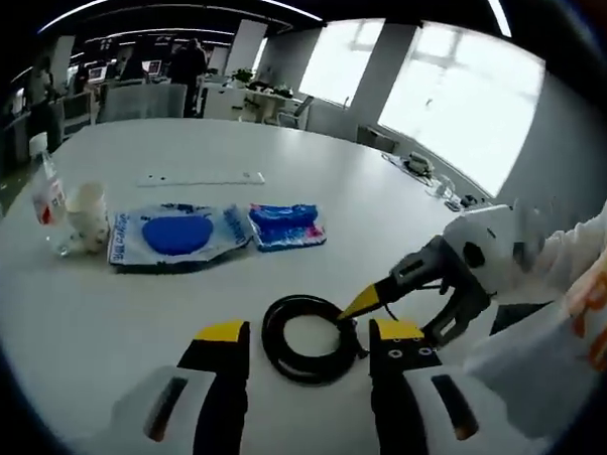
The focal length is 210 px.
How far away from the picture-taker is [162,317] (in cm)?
18.0

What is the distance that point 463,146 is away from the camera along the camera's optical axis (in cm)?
163.6

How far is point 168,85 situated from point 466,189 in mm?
2495

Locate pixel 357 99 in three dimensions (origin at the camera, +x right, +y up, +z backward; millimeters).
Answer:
(774, 1880, -2637)

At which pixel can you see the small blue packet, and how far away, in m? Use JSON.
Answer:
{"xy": [287, 223], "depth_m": 0.358}

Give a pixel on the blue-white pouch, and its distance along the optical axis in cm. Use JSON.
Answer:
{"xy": [177, 237], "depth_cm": 26.0}

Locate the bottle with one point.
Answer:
(48,201)

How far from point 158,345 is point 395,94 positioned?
119.11 inches

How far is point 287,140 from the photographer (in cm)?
82.4

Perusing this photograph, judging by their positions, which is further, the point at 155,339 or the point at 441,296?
the point at 441,296

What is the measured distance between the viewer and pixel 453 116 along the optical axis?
1.64 metres

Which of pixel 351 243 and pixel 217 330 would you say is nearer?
pixel 217 330

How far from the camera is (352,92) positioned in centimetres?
273.3

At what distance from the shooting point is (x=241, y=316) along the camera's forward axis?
221mm

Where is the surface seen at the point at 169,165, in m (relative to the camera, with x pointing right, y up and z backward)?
(-0.315, 0.145, -0.416)

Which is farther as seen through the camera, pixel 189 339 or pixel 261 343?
pixel 261 343

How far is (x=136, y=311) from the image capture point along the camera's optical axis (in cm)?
16.9

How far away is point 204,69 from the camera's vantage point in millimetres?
1730

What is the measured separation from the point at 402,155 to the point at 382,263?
2.27 metres

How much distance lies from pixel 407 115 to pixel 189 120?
240.1 cm
